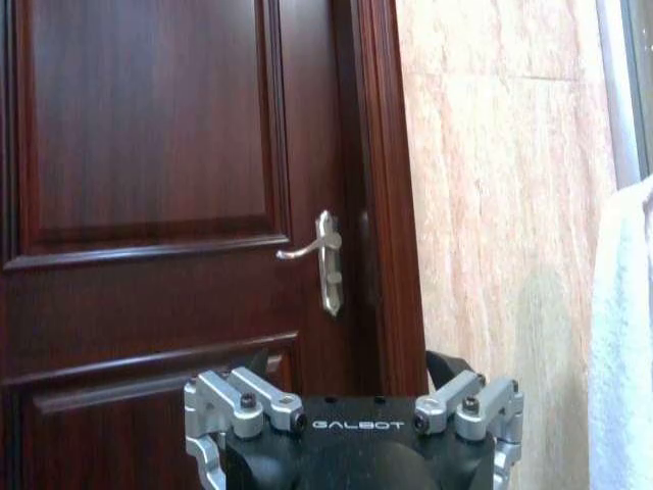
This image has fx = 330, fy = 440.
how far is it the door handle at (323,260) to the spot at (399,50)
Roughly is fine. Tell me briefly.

~31 centimetres

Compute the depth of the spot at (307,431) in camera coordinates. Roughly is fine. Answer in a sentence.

It's 12 centimetres away.

